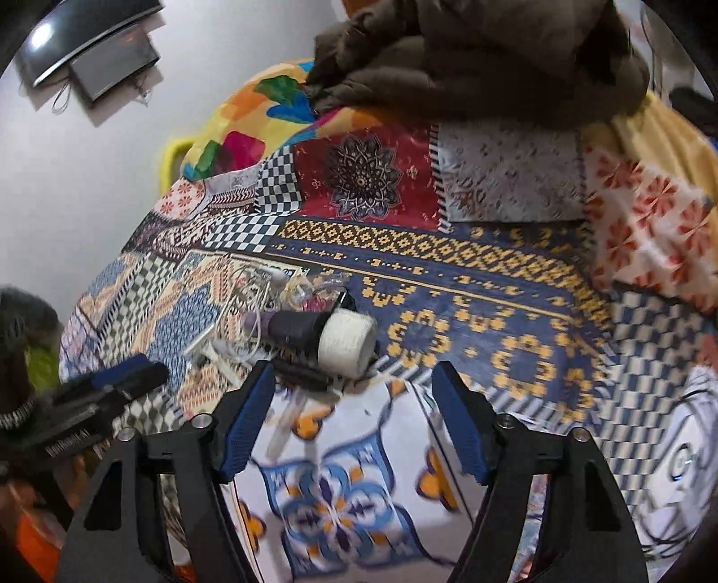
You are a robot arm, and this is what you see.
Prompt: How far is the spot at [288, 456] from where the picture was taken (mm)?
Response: The depth is 157 millimeters.

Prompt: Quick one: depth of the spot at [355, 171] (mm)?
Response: Looks like 319 millimeters.

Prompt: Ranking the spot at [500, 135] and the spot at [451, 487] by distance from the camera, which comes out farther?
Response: The spot at [500, 135] is the more distant one.

